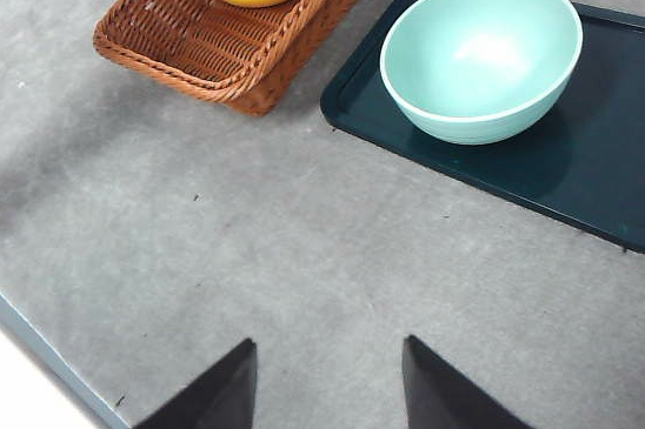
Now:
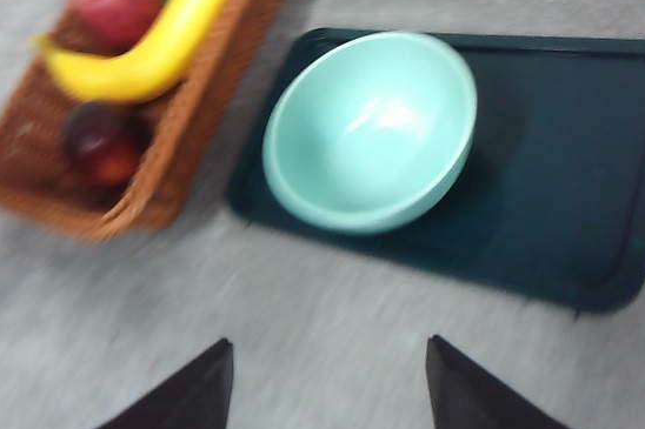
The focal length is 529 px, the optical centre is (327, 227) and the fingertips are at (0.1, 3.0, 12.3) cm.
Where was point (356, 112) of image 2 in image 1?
[463, 43]
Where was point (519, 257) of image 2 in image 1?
[584, 194]
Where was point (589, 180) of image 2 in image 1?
out of view
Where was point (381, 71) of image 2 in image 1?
[495, 10]
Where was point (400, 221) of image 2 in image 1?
[487, 136]
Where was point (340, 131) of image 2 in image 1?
[442, 58]
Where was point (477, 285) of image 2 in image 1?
[539, 211]
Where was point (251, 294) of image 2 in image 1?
[327, 184]
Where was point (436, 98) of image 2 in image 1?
[542, 43]
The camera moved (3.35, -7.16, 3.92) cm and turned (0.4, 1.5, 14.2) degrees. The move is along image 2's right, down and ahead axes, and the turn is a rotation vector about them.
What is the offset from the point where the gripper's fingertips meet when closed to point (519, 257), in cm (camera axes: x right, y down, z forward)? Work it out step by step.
Same point in image 1: (584, 194)
Lens distortion: small
Without the rotation = (584, 194) rotated by (-0.4, -1.5, -14.2) degrees = (552, 138)
Parallax in y = 138 - 257 = -119 px
Pixels from centre = 138 - 227 = -89 px
Depth = (focal length · move down - pixels from centre · move ahead) / parallax = (529 · (-7.16) - (-89) · 3.92) / (-119) = (-3787.64 - (-348.88)) / (-119) = -3438.76 / (-119) = 28.9 cm
Right of the camera = (x - centre x) · depth / focal length = (519 - 327) · 28.9 / 529 = 10.5 cm
Down from the camera = (y - centre y) · depth / focal length = (257 - 227) · 28.9 / 529 = 1.6 cm
From the fingertips = (right, down, depth) - fingertips = (10.5, 1.6, 28.9) - (0.1, 3.0, 12.3) = (10.4, -1.4, 16.6) cm
Between the fingers? no
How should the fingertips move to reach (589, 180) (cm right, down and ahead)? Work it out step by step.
Same point in image 1: out of view, so can't triangulate
Depth by eye ≈ 29.4 cm
Right of the camera ≈ 14.4 cm
Down from the camera ≈ -2.6 cm
From the fingertips = (right, down, depth) - fingertips = (14.4, -2.6, 29.4) - (0.1, 3.0, 12.3) = (14.3, -5.6, 17.1) cm
Between the fingers? no
